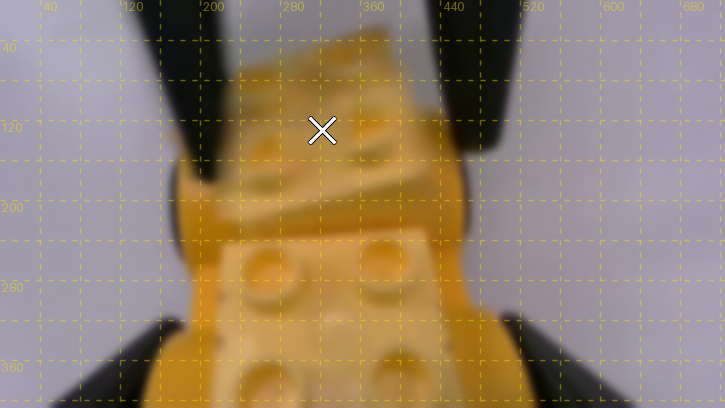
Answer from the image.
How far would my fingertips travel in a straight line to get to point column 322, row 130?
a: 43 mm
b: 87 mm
a
